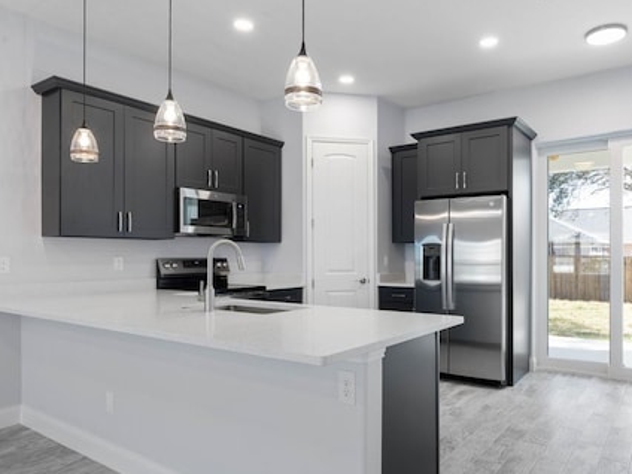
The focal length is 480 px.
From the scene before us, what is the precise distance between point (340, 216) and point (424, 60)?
177 cm

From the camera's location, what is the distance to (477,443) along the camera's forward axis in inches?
115

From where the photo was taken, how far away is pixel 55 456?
2.96 m

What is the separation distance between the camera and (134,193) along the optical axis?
3981 mm

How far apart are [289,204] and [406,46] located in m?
2.03

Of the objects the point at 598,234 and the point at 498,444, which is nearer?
the point at 498,444

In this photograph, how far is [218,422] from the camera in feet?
7.31

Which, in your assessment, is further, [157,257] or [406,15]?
[157,257]

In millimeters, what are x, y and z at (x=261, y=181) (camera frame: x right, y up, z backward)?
(-553, 579, -5097)

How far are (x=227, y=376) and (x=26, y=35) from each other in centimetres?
309

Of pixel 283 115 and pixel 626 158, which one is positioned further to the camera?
pixel 283 115

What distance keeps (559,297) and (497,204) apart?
1.30m

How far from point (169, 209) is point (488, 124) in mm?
2983

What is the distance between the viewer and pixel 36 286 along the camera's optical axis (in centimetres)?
364

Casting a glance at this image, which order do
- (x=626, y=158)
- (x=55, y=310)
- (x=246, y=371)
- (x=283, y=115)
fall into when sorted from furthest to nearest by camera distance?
(x=283, y=115) → (x=626, y=158) → (x=55, y=310) → (x=246, y=371)

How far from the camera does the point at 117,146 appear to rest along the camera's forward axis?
152 inches

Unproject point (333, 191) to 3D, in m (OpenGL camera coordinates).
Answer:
(0.20, 0.48, -5.17)

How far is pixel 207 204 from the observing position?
4.51 meters

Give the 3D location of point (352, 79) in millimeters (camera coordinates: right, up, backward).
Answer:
(375, 1551, -4779)

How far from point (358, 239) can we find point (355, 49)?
6.30 ft

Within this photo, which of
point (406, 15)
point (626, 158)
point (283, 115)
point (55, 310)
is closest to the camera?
point (55, 310)

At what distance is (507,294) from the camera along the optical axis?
13.9 ft

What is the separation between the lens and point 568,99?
458cm
